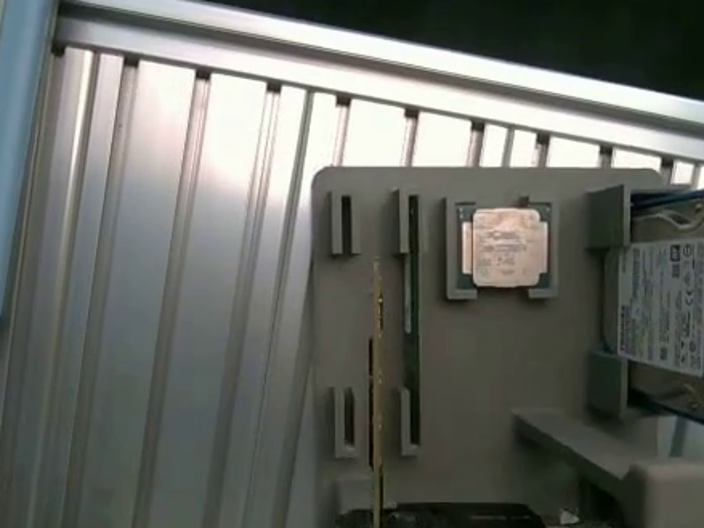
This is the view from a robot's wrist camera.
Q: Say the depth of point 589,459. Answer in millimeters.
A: That's 279mm.
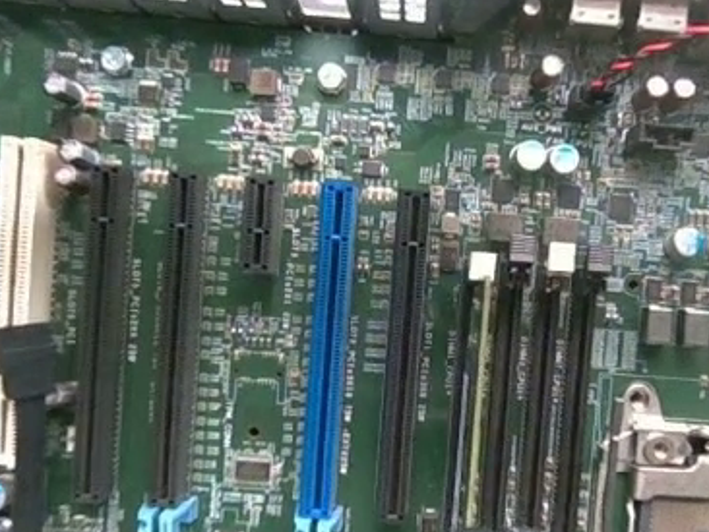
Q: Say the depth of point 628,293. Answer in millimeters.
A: That's 208mm.
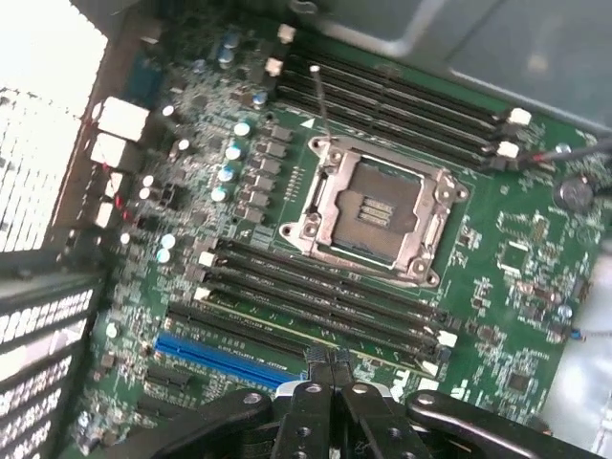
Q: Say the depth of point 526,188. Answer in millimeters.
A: That's 234mm.
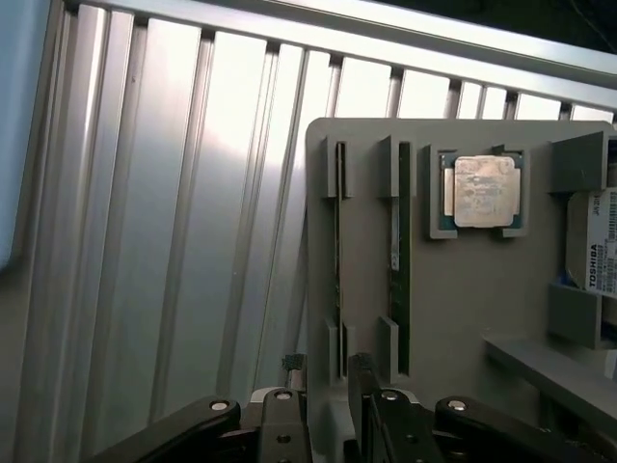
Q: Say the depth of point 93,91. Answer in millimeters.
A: That's 227mm.
